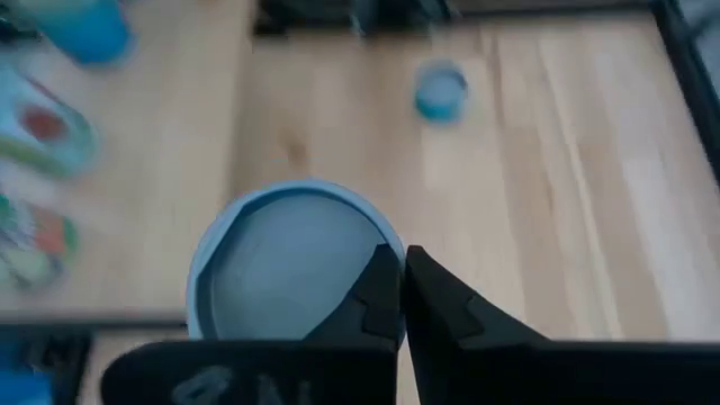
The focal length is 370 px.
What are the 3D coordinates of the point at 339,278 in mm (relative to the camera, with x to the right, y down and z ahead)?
(-6, 23, 107)

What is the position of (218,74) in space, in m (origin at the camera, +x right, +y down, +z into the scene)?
(-0.126, -0.113, 0.326)

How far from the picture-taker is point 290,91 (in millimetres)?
491

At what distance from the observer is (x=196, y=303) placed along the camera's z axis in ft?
0.33

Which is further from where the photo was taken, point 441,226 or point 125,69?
point 441,226

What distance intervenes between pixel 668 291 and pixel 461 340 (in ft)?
1.51

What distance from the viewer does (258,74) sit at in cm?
50.3

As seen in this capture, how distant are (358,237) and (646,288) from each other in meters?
0.42

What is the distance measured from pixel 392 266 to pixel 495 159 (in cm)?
39.8

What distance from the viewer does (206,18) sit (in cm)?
34.9

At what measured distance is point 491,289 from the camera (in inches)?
15.50

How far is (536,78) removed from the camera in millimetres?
479

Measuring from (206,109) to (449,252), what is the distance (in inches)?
11.31

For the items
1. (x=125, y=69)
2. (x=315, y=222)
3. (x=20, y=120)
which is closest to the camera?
(x=315, y=222)

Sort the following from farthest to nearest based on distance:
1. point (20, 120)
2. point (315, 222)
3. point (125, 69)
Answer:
point (125, 69)
point (20, 120)
point (315, 222)

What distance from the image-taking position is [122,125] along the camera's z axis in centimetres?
31.4

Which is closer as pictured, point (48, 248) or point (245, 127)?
point (48, 248)

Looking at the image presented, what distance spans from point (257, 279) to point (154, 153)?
0.812ft

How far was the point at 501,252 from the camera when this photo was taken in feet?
1.33

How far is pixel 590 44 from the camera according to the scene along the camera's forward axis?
0.49m

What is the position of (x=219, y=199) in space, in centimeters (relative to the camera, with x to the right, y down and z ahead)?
(-10.9, -0.1, 28.6)

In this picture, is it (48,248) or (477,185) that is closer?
(48,248)

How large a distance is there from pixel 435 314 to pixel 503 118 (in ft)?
1.47
